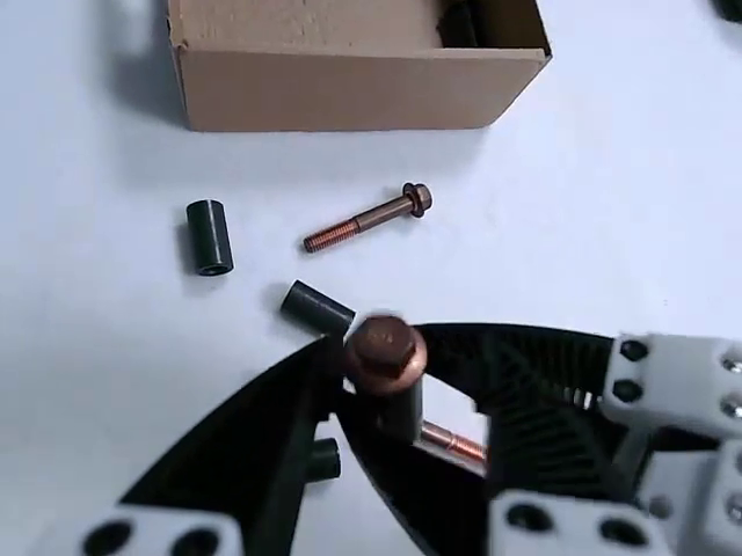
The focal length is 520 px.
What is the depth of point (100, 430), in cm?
22.6
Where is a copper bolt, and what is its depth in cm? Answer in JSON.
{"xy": [415, 199], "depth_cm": 29.0}
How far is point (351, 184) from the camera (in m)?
0.299
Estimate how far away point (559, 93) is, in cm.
36.5
